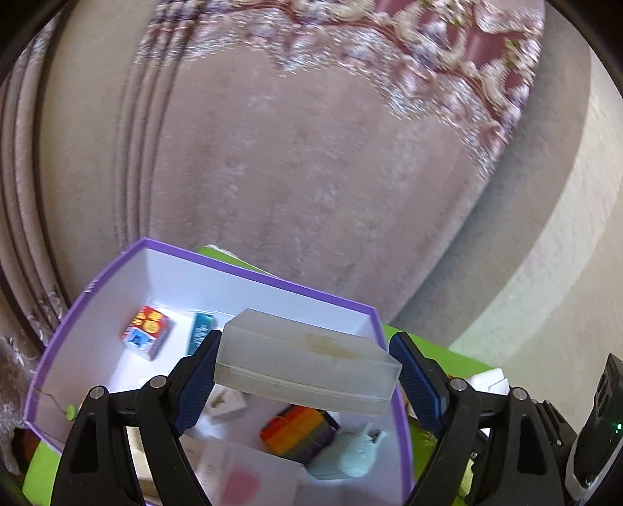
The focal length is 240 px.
(1) How much extra distance from the camera does the colourful cube carton located at (147, 331) have compared with the frosted plastic case located at (308, 372)? [centimeters]
Solution: About 13.9 cm
(2) How much extra distance from the camera does the open purple box located at (249, 273) have compared with the rainbow-striped block located at (298, 436)? [centimeters]
Solution: About 6.1 cm
(3) How much extra distance from the camera does the point at (215, 92) have compared with the point at (274, 378)? [centimeters]
Solution: About 33.8 cm
